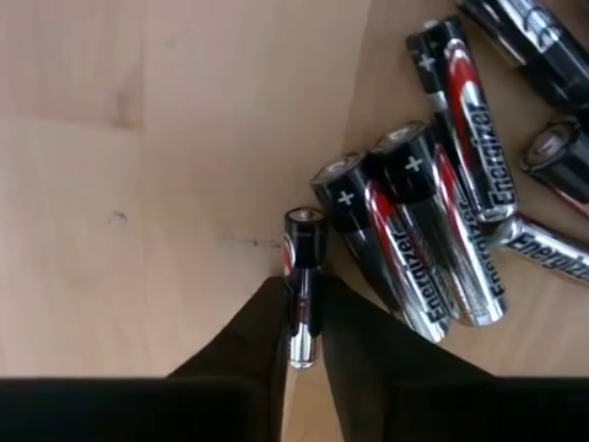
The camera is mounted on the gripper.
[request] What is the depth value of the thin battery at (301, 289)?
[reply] 85 millimeters
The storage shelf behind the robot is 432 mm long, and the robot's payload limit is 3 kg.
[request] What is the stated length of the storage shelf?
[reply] The storage shelf is 432 mm long.
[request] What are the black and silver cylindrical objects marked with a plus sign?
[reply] Energizer batteries
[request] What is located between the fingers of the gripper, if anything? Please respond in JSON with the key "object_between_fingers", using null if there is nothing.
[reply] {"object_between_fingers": "battery"}
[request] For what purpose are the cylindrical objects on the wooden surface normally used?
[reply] Powering small electronic devices
